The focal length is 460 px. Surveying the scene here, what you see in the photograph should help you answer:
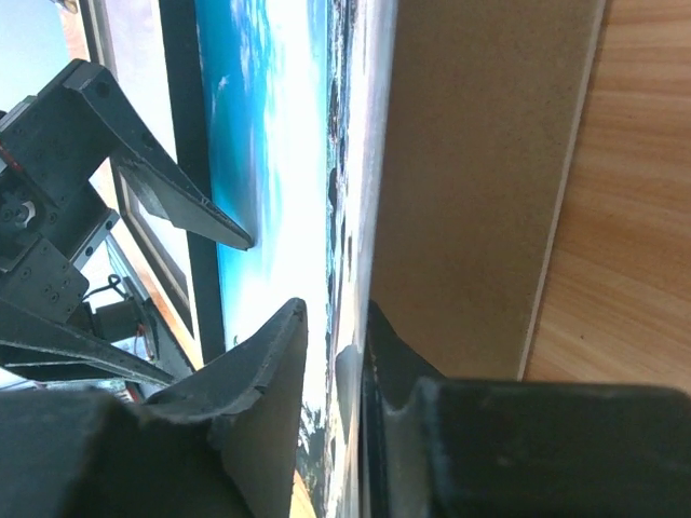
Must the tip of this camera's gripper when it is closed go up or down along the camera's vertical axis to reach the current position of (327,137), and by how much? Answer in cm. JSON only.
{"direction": "up", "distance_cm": 6.5}

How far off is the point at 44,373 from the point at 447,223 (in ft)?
0.70

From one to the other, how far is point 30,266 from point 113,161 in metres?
0.07

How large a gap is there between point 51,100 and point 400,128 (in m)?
0.17

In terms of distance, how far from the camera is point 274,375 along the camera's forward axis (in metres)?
0.09

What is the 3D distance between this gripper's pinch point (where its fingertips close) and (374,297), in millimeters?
43

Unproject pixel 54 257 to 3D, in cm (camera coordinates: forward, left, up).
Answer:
(23.9, 15.1, 0.1)

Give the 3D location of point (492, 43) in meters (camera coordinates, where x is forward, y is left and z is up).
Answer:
(0.117, -0.037, 0.055)

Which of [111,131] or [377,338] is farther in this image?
[111,131]

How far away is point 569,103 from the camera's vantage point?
10.5 cm

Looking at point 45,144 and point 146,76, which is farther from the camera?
point 146,76

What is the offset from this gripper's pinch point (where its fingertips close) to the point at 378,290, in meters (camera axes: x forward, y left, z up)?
(0.036, -0.020, 0.004)

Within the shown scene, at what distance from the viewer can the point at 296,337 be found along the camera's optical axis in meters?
0.12

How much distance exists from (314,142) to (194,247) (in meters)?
0.18

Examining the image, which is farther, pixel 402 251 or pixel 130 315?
pixel 130 315

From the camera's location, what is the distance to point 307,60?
18.4cm

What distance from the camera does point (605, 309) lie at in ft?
0.37

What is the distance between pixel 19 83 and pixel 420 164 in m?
0.93

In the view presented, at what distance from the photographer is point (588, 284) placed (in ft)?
0.37

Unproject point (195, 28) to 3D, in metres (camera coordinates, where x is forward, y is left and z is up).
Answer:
(0.278, 0.091, 0.140)

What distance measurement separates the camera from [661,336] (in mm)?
103

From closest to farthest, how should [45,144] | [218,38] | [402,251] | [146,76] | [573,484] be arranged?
1. [573,484]
2. [402,251]
3. [45,144]
4. [218,38]
5. [146,76]

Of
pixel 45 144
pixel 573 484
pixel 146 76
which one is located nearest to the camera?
pixel 573 484

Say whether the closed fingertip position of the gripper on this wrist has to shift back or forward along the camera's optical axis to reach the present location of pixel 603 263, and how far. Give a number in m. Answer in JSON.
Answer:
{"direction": "back", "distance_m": 0.040}

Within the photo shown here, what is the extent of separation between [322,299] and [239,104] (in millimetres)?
118

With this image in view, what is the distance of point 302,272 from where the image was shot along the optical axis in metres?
0.23

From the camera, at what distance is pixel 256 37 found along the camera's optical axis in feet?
0.71
